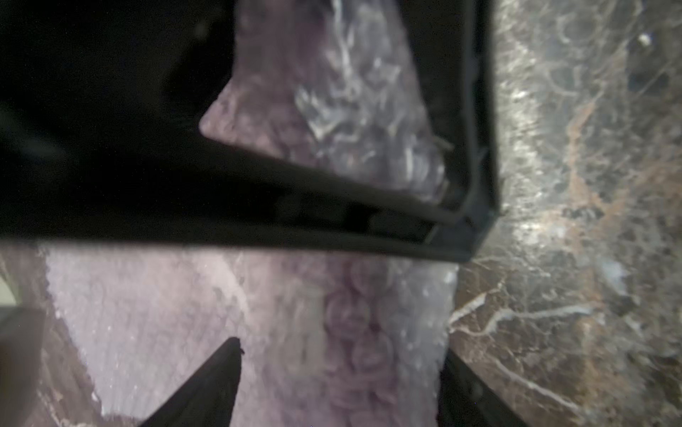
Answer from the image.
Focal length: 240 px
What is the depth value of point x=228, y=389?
8.0 cm
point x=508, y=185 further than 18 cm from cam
nope
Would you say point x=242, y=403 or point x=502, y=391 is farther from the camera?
point x=242, y=403
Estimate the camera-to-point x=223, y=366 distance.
7.6 cm
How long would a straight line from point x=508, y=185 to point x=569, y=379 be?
7.9 cm
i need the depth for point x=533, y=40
7.8 cm
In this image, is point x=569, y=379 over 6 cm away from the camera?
yep
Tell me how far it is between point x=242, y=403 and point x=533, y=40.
23.0 cm
